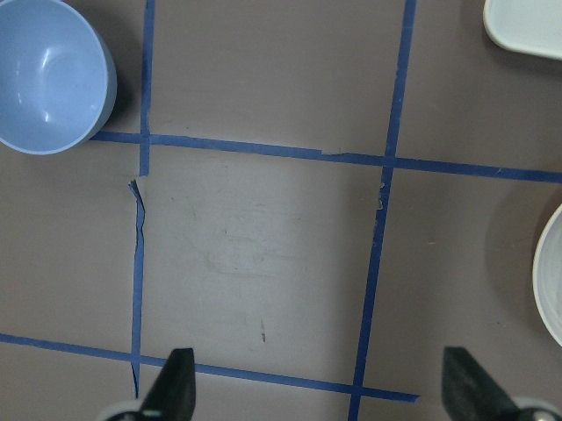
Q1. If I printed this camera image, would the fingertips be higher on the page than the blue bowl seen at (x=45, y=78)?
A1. No.

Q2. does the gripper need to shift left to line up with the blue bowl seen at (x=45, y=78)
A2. Yes.

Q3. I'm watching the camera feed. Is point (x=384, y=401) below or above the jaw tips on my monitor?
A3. Below.

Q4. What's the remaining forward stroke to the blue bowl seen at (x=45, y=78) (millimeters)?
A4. Roughly 257 millimeters.

